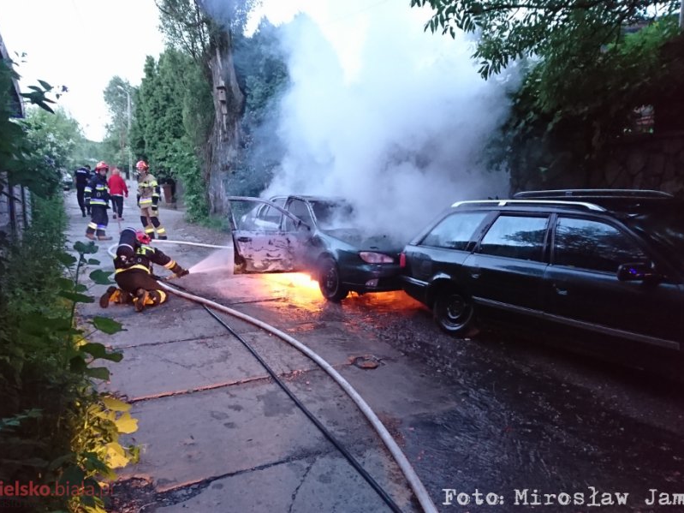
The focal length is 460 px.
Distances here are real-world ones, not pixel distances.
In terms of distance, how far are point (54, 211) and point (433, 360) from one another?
10.0 meters

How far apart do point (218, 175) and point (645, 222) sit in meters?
13.7

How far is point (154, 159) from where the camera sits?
23545 mm

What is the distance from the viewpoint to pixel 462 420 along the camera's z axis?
354 cm

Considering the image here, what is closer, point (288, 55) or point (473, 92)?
point (473, 92)

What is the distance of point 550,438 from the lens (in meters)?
3.28

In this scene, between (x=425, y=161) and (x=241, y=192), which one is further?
(x=241, y=192)

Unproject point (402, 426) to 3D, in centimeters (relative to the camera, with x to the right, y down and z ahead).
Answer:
(45, 126, 341)

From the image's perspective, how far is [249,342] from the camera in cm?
509

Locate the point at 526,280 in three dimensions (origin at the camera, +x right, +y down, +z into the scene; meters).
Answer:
(1.74, 0.23, 4.37)

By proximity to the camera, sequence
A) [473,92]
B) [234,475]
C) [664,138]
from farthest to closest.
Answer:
[473,92], [664,138], [234,475]

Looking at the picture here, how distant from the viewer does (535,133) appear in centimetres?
740

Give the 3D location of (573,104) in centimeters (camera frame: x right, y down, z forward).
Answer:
(321, -210, 640)

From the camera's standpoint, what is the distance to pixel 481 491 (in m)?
2.72

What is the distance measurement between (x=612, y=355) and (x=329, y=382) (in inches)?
93.7

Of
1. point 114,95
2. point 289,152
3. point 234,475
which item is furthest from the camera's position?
point 114,95

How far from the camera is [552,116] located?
7.15 meters

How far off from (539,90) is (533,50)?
558 mm

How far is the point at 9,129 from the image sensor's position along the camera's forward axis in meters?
2.02

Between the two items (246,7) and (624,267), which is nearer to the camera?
(624,267)

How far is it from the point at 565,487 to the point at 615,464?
479 mm

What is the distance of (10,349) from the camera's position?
280 centimetres

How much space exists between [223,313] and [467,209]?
342 cm
